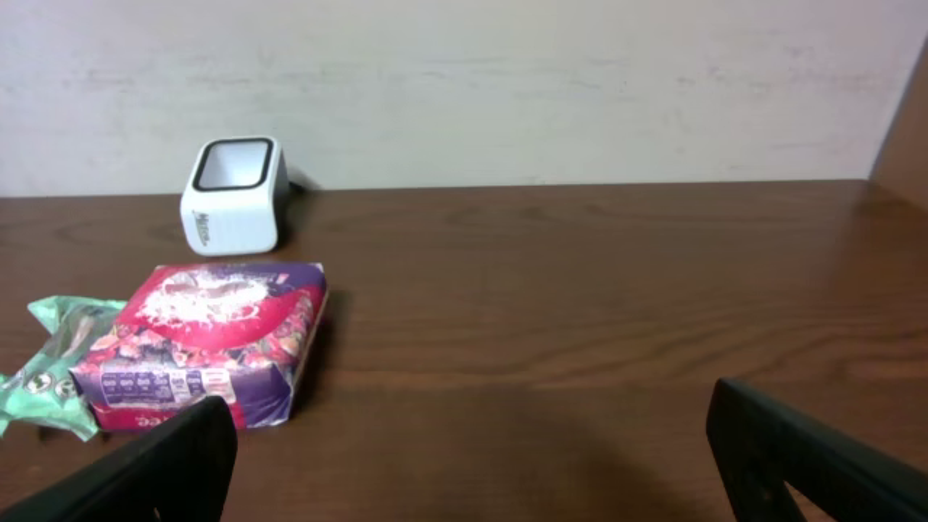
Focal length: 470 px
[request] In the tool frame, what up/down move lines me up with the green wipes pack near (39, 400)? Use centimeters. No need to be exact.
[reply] You'd move 12 centimeters down.
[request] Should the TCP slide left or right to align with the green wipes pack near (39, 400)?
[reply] Left, as far as I can tell.
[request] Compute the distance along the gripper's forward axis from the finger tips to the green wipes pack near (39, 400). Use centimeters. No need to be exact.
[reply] The green wipes pack near (39, 400): 14 centimeters.
